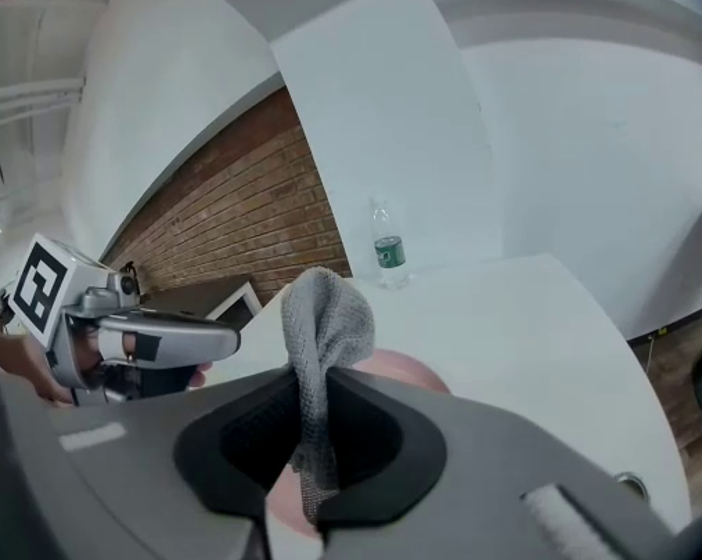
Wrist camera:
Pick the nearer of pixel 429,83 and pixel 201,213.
pixel 429,83

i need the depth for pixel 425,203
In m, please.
0.475 m

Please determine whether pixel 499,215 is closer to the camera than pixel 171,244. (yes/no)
yes

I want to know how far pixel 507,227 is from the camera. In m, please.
0.446 m

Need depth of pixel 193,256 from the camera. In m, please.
1.085 m

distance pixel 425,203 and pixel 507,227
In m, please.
0.208 m

